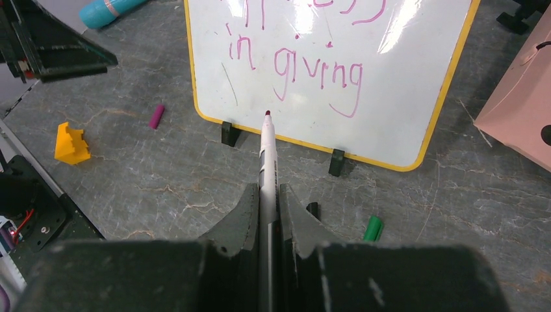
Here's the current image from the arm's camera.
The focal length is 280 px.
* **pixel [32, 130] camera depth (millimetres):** 532
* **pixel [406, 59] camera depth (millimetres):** 255
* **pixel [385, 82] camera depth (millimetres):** 272
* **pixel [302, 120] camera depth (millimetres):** 332
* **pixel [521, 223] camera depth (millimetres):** 275
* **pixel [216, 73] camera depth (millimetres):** 357
